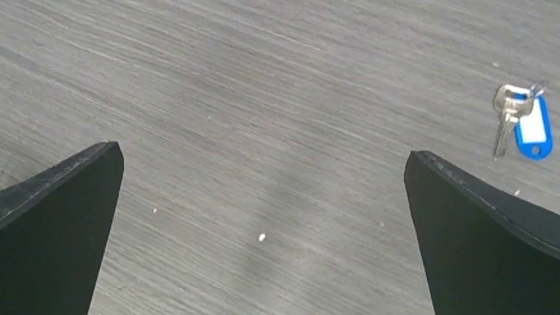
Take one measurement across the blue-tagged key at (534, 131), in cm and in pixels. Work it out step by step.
Actual size ≈ 5.0 cm
Edge pixels: (534, 87), (534, 159)
Apparent size = 159 - 87 = 72 px
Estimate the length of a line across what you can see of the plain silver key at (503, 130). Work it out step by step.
Actual size ≈ 5.3 cm
Edge pixels: (495, 158), (518, 87)
Apparent size = √((518 - 495)² + (158 - 87)²) = 75 px
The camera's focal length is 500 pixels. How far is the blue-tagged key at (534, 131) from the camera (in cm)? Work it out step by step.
Distance = focal length · actual size / apparent size = 500 · 5.0 / 72 = 34.7 cm
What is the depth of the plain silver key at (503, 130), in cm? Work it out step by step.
Distance = focal length · actual size / apparent size = 500 · 5.3 / 75 = 35.3 cm
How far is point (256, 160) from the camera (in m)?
0.360
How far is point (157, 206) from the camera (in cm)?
36.1
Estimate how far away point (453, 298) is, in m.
0.114
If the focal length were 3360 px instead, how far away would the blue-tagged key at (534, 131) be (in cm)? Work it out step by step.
Distance = focal length · actual size / apparent size = 3360 · 5.0 / 72 = 233.3 cm
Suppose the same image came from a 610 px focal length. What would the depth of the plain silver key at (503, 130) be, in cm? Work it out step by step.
Distance = focal length · actual size / apparent size = 610 · 5.3 / 75 = 43.1 cm
